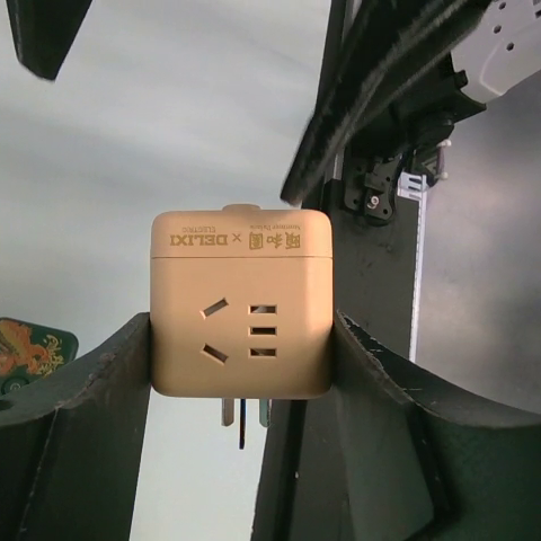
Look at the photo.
What would you say the width of the tan socket cube is? Measure in inches. Just the number.
=> 2.2
Please tell me the depth of the tan socket cube as seen from the camera. Measure in inches. Just the number.
=> 5.2
